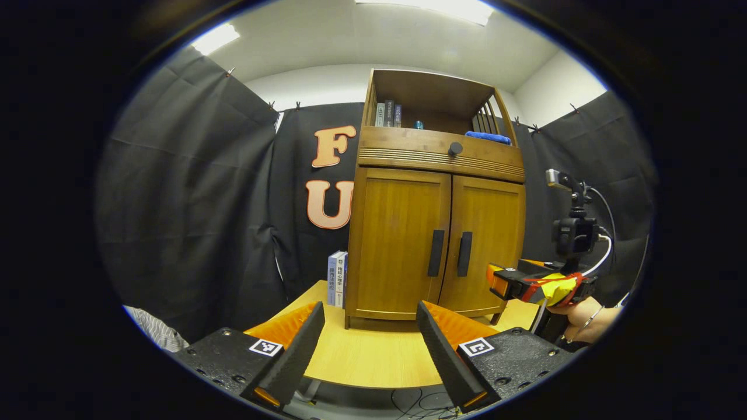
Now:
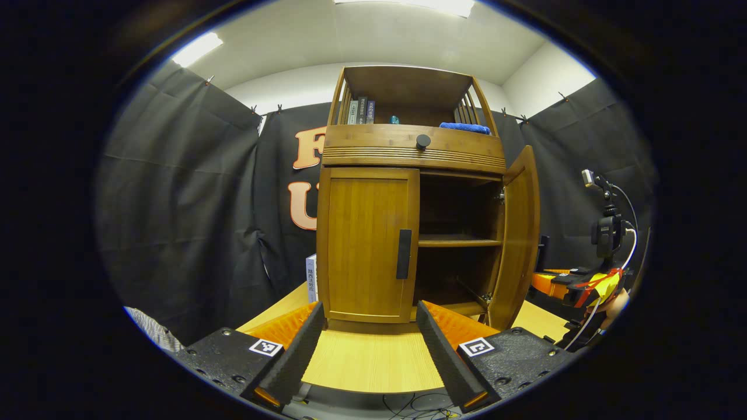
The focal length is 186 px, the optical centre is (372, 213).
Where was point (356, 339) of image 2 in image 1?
[380, 337]
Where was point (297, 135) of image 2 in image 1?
[317, 134]
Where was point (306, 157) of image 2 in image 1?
[325, 156]
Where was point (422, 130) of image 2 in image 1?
[452, 138]
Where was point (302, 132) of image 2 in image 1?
[322, 130]
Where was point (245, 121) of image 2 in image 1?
[263, 116]
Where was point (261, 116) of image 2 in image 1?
[279, 113]
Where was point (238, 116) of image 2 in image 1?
[256, 110]
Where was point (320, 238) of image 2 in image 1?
[354, 236]
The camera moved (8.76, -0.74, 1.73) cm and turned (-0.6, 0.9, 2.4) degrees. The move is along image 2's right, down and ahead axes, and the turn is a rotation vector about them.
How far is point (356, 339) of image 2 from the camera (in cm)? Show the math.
In image 1: (380, 337)
Lens distortion: too large to triangulate
Depth by eye ≈ 48.0 cm
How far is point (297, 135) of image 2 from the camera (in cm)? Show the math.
In image 1: (317, 134)
Lens distortion: too large to triangulate
Depth by eye ≈ 109.4 cm
